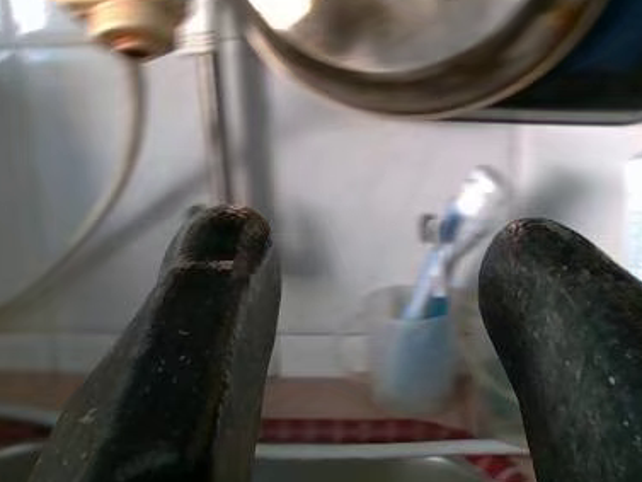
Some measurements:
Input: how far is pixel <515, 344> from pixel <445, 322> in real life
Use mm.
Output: Around 402 millimeters.
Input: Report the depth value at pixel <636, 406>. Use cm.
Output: Looks like 6.3 centimeters.
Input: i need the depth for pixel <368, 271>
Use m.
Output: Pixel <368, 271> sits about 0.548 meters away.
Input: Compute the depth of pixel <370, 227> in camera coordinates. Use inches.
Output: It's 21.1 inches away.
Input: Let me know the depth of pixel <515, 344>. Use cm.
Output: Maybe 9.3 centimeters.
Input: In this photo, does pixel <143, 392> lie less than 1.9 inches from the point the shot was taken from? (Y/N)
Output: N.
